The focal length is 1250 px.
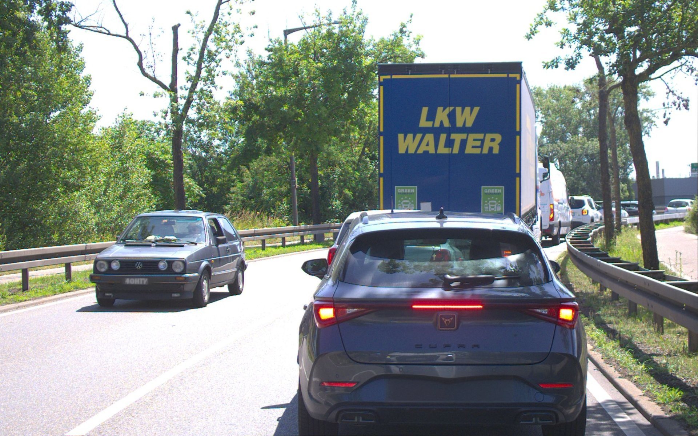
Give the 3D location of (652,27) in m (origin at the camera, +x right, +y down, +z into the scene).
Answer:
(4.34, -2.62, 17.68)

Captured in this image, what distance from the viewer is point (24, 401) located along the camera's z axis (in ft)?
31.3

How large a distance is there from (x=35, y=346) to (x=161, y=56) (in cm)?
1904

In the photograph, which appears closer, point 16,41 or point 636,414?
point 636,414

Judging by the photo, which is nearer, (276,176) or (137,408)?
(137,408)

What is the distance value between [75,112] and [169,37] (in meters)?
3.86

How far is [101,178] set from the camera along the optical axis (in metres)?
40.1

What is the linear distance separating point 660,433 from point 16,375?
5.65 meters

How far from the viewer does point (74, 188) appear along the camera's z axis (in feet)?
112

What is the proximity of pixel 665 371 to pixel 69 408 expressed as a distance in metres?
4.77

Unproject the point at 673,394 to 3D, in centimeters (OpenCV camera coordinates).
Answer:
(245, 134, 933)

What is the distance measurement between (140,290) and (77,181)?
17.6 meters

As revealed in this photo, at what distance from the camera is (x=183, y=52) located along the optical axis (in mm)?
32098

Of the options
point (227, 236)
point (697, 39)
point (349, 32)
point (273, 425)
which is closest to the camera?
point (273, 425)

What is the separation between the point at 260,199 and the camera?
184ft

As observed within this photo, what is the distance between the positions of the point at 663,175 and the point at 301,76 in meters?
24.2

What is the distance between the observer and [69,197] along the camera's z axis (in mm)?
34750

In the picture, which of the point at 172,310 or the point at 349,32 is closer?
the point at 172,310

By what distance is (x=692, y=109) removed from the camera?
97.6 ft

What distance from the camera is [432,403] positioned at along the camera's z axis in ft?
21.8

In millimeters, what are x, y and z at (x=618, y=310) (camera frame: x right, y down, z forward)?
(3432, 1213, 15749)

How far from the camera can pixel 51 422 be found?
340 inches

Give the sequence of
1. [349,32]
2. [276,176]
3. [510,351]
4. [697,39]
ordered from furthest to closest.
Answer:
[276,176] → [349,32] → [697,39] → [510,351]
